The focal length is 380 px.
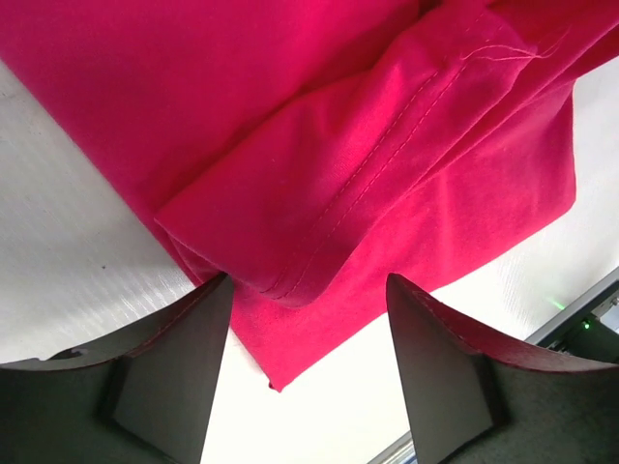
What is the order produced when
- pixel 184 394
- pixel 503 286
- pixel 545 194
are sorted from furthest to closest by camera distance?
pixel 503 286, pixel 545 194, pixel 184 394

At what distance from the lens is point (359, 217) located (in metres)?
0.135

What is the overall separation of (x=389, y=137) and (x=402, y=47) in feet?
0.087

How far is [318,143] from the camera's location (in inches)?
4.63

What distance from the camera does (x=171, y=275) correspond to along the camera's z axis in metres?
0.143

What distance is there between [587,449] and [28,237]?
13.6 cm

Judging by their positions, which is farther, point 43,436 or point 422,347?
point 422,347

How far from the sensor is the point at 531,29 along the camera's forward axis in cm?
11.8

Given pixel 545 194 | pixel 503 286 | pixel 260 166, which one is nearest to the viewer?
pixel 260 166

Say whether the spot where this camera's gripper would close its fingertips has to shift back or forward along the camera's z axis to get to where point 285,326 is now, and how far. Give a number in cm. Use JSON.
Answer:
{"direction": "forward", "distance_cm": 2.4}

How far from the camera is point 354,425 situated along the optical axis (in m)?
0.323

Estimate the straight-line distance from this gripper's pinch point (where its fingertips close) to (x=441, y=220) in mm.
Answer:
79

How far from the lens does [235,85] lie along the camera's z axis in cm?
11.0

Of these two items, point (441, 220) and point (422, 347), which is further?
point (441, 220)

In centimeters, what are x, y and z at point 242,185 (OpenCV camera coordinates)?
(-2.2, -1.6, 11.7)

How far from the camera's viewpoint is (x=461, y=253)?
0.203 metres

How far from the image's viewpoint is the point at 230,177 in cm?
11.6

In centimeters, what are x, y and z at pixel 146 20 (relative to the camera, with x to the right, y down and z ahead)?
(-4.1, -5.3, 9.2)

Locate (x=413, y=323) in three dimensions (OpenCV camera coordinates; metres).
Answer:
(0.030, 0.025, 0.110)

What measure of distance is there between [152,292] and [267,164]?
2.68 inches

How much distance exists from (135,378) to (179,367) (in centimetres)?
2.3

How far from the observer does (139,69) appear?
0.319 ft

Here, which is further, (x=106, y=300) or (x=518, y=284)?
(x=518, y=284)

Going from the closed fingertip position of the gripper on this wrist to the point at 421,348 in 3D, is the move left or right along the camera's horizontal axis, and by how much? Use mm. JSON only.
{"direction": "right", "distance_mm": 31}

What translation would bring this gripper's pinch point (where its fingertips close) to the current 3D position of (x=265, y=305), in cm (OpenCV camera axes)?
(-1.8, 1.2, 1.1)

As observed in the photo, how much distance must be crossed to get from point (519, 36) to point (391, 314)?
99mm

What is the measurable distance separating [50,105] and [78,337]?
0.277ft
